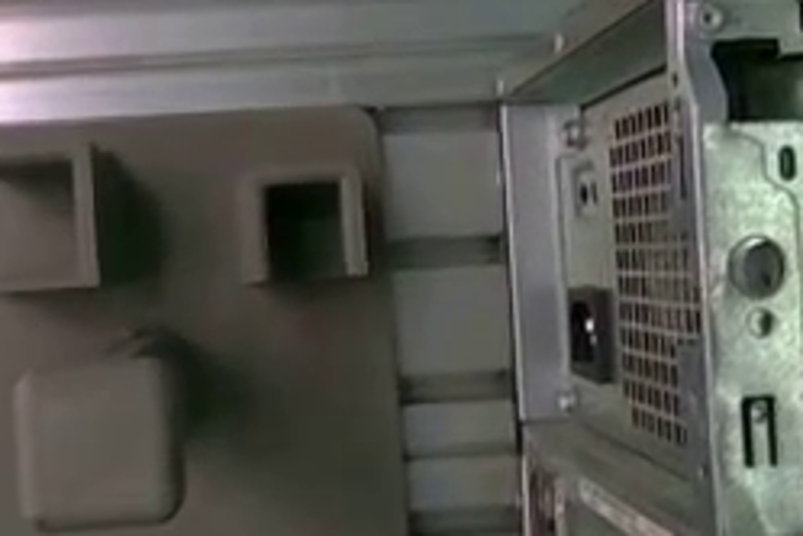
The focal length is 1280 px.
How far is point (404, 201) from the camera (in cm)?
37.9
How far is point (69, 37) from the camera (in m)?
0.38
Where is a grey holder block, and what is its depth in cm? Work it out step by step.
Position in the image: (301, 211)
Edge pixels: (240, 224), (366, 224)
Size in the image = 366 - 240 = 126 px
Actual size ≈ 3.3 cm
Depth = focal length * actual size / size in the image = 1280 * 3.3 / 126 = 33.5 cm
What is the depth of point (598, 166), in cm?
32.4
